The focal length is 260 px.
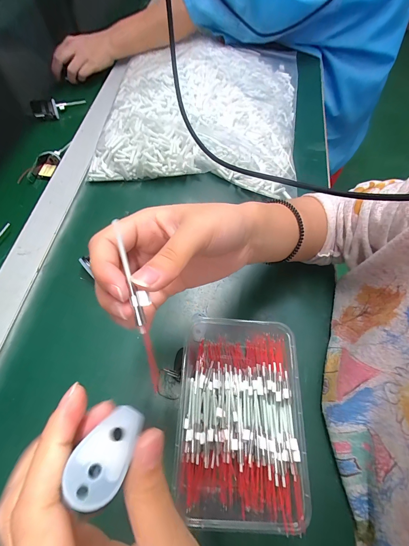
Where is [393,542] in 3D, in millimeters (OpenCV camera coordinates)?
(147, 210, 204)

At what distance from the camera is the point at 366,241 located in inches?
10.14

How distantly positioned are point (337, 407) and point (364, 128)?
91.5 centimetres

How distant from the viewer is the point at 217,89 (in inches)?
18.31

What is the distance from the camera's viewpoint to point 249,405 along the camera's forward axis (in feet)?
0.84

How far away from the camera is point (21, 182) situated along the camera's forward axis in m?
0.41

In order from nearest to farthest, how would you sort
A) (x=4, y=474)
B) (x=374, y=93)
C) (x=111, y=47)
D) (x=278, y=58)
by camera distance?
(x=4, y=474) → (x=111, y=47) → (x=278, y=58) → (x=374, y=93)

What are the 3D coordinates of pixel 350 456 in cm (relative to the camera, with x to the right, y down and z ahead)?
(14.1, 17.7, 25.4)

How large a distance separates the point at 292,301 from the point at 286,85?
1.546ft

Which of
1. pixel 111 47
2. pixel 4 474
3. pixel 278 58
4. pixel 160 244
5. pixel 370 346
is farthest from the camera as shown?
pixel 278 58

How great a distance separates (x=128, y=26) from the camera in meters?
0.52

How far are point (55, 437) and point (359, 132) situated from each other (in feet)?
3.48

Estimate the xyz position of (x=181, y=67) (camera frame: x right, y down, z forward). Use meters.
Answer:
(-0.042, -0.373, 0.477)

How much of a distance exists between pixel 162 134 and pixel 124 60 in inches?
11.17

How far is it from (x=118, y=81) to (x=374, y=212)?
51.3 centimetres

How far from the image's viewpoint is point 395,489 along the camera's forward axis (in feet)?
0.68

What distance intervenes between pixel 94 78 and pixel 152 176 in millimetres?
321

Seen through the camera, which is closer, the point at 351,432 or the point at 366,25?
the point at 351,432

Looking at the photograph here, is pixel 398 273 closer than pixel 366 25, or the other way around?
pixel 398 273

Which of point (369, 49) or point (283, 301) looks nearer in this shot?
point (283, 301)

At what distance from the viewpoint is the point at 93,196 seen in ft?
1.33

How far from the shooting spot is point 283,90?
52.4 centimetres

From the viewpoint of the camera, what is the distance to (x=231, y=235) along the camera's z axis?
0.16m
